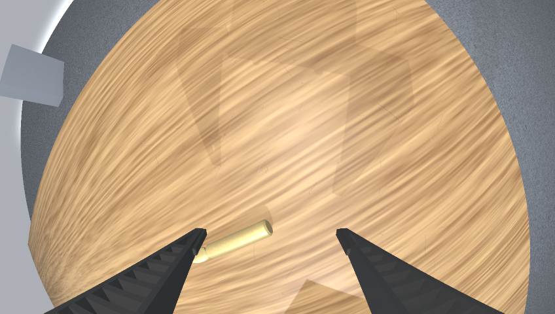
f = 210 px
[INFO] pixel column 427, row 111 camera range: 116 mm
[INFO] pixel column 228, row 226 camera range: 141 mm
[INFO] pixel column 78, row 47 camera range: 1204 mm
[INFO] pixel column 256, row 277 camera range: 136 mm
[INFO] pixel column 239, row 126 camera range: 140 mm
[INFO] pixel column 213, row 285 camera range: 143 mm
